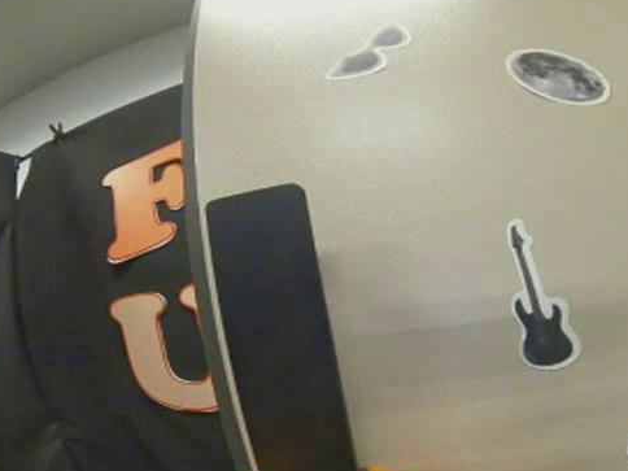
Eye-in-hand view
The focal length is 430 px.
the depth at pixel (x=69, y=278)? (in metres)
Approximately 0.581m.
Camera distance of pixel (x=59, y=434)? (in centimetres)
Approximately 47.1cm.
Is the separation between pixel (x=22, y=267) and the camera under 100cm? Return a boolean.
true
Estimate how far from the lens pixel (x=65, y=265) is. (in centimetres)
It's about 58.6cm away.
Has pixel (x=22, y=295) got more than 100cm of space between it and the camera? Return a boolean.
false
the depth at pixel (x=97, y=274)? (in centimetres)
57.6cm, roughly.
